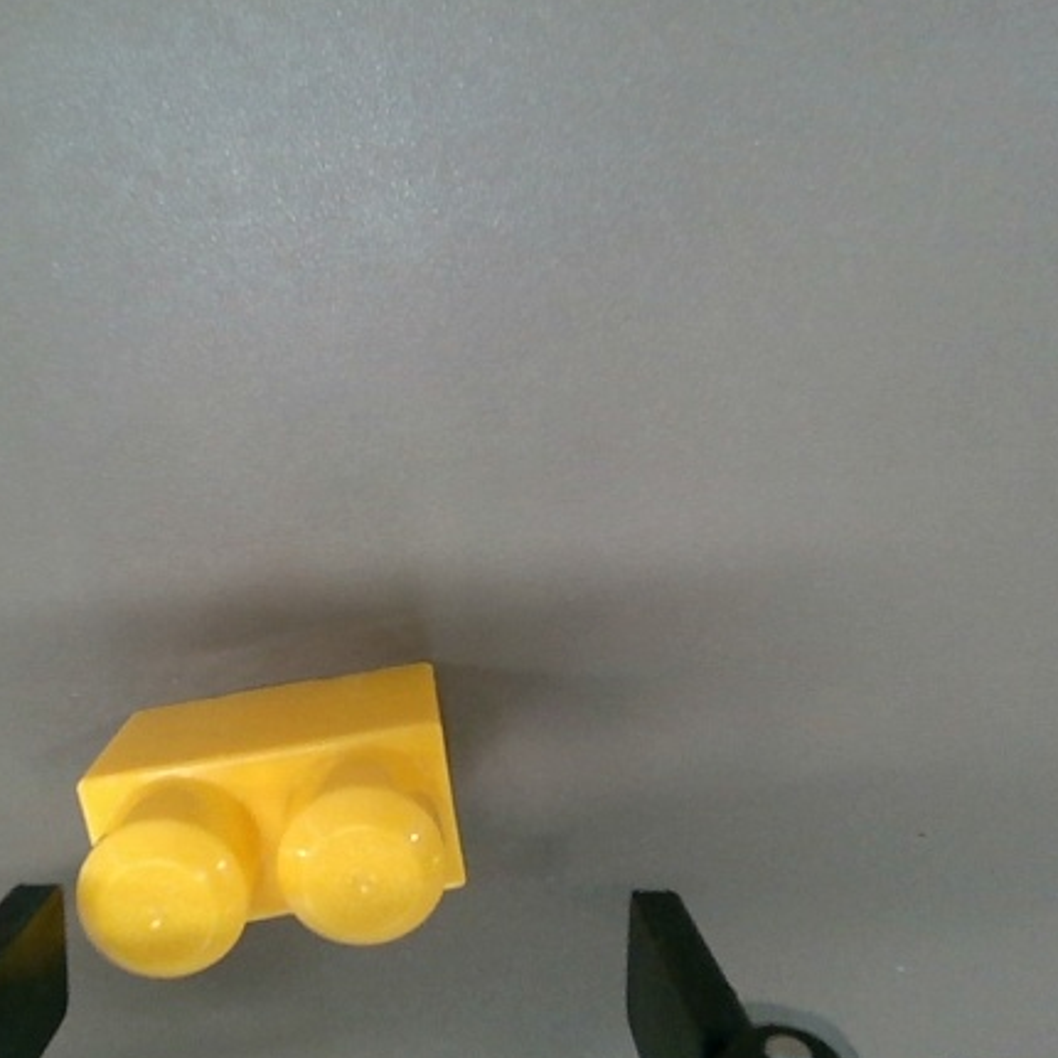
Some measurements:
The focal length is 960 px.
For the block @ (296, 798), the width is 5.8cm.
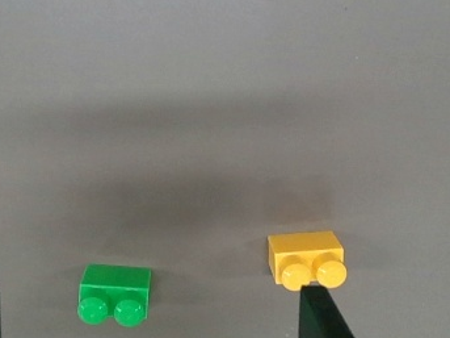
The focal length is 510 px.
For the green brick, the width is 4.4cm.
